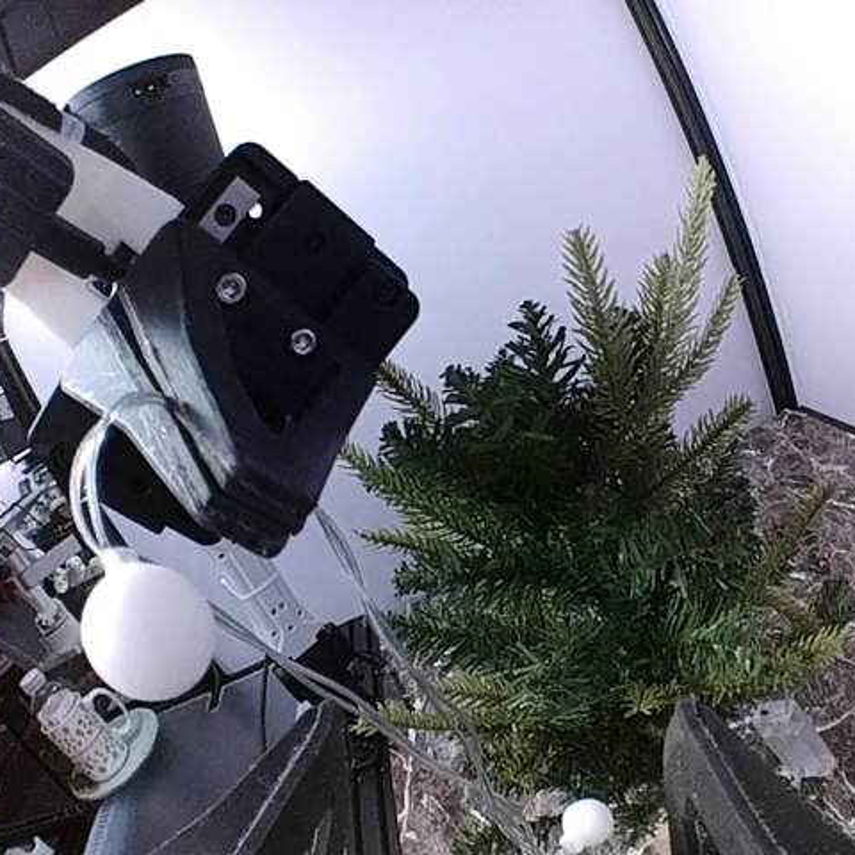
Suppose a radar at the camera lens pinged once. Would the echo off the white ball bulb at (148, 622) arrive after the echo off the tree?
No
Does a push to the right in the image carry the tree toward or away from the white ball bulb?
Away from
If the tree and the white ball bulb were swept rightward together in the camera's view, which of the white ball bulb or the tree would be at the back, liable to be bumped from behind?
The white ball bulb
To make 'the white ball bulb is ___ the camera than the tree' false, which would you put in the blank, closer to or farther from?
Farther from
